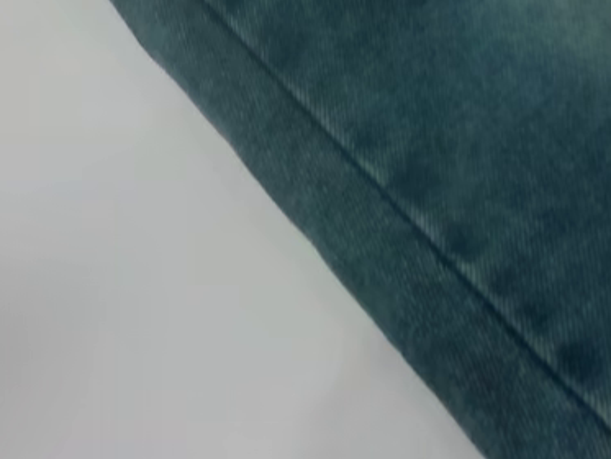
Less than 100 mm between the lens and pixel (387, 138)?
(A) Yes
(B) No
B
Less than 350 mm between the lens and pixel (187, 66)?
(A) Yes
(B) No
A
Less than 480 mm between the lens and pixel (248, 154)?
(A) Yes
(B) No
A
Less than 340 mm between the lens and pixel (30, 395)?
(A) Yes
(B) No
A
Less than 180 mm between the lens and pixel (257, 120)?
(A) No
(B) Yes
A
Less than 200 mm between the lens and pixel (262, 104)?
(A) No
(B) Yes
A
